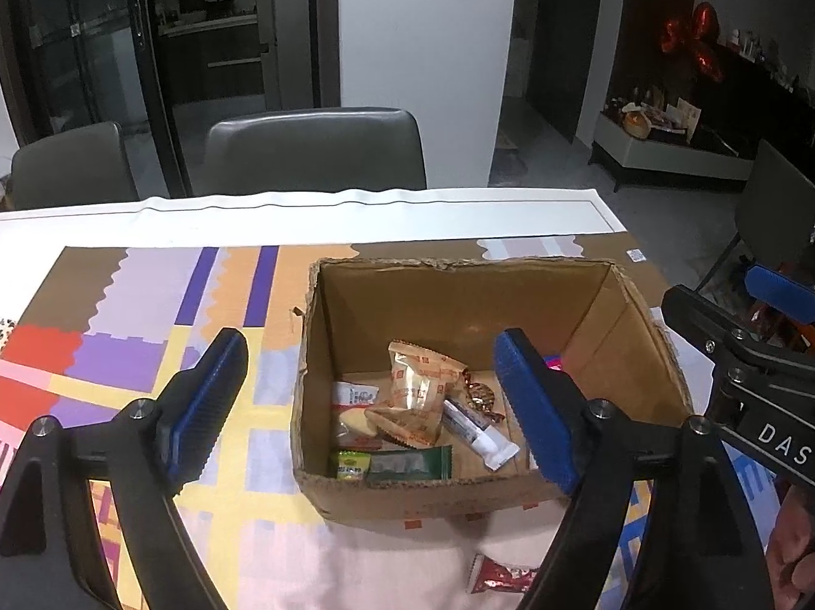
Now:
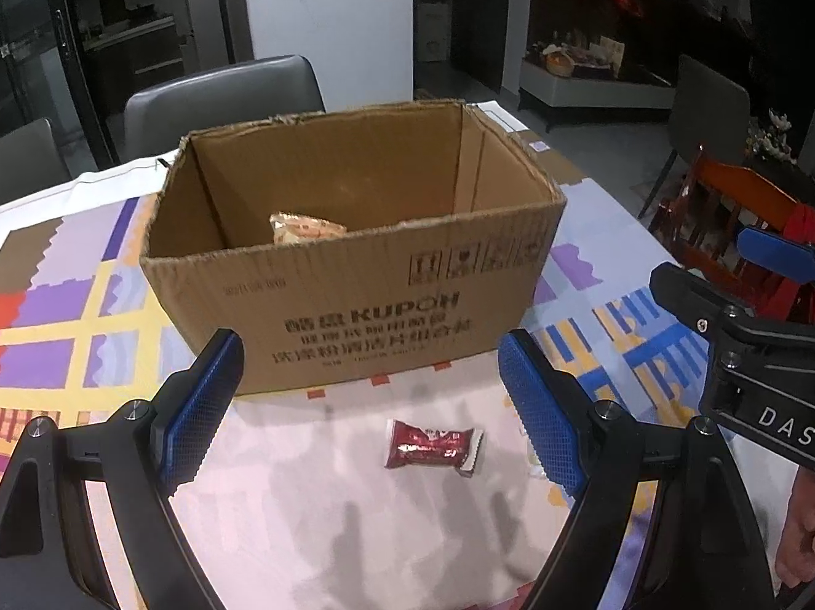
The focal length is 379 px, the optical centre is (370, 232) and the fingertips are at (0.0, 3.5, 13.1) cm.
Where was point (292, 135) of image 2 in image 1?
[437, 278]
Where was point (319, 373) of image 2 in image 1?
[416, 503]
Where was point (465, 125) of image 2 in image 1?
[606, 284]
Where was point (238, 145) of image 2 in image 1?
[373, 279]
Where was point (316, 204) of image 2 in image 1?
[440, 338]
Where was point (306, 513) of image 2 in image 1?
out of view
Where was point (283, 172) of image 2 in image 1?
[413, 307]
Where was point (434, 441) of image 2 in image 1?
[516, 579]
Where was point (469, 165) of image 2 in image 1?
[600, 323]
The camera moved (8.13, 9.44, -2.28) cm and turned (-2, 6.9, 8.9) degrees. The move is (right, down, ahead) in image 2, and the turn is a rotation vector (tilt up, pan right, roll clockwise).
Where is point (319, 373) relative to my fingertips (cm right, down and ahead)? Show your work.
Match in image 1: (416, 503)
Lens distortion: too large to triangulate
Depth ≈ 25.4 cm
Right of the camera ≈ -3.6 cm
Down from the camera ≈ 10.0 cm
From the fingertips = (right, down, depth) − fingertips = (-3.6, 10.0, 25.4) − (0.0, 3.5, 13.1) = (-3.6, 6.5, 12.3) cm
Between the fingers? no
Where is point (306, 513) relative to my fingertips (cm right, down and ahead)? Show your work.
Match in image 1: out of view, so can't triangulate
Depth ≈ 19.6 cm
Right of the camera ≈ -4.2 cm
Down from the camera ≈ 18.5 cm
From the fingertips = (right, down, depth) − fingertips = (-4.2, 18.5, 19.6) − (0.0, 3.5, 13.1) = (-4.2, 15.0, 6.5) cm
Between the fingers? no
